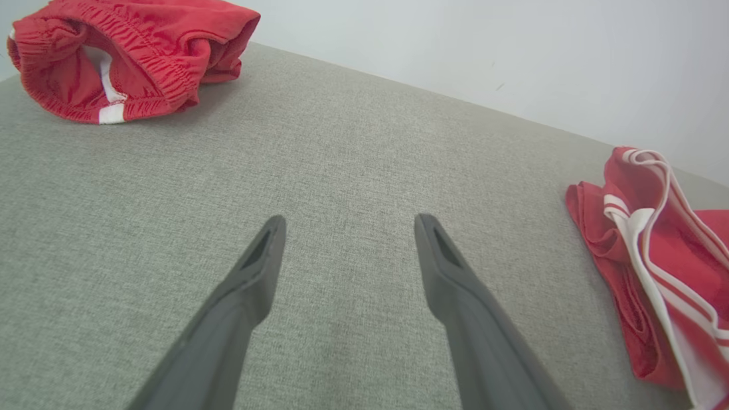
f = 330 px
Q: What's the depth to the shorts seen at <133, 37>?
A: The camera is 19.2 centimetres from the shorts seen at <133, 37>.
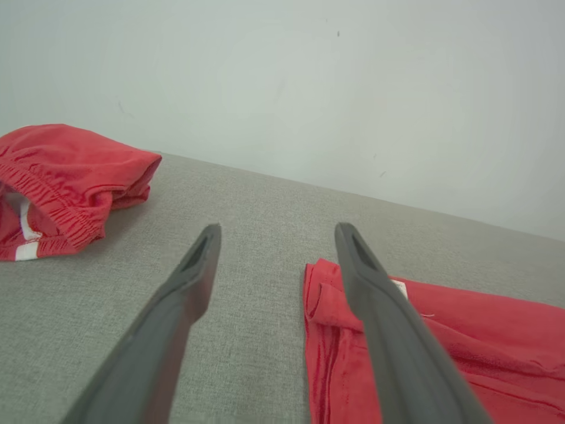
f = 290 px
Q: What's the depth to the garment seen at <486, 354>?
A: The camera is 21.2 centimetres from the garment seen at <486, 354>.
